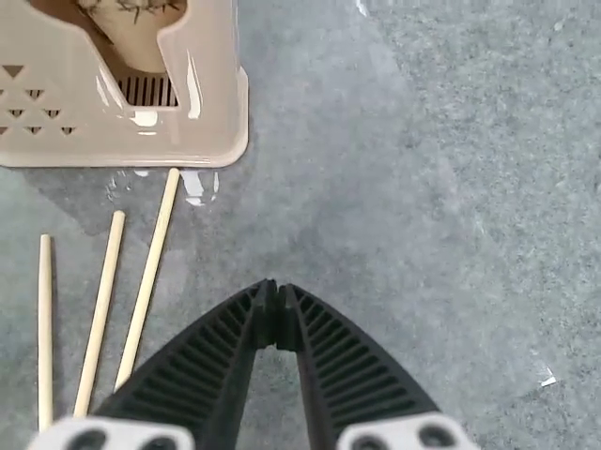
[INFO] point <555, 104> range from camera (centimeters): 28
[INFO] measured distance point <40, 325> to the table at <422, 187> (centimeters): 22
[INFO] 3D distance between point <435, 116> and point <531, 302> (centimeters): 12
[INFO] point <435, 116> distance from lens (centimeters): 27
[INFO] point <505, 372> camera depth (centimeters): 23
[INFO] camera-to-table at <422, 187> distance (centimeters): 25
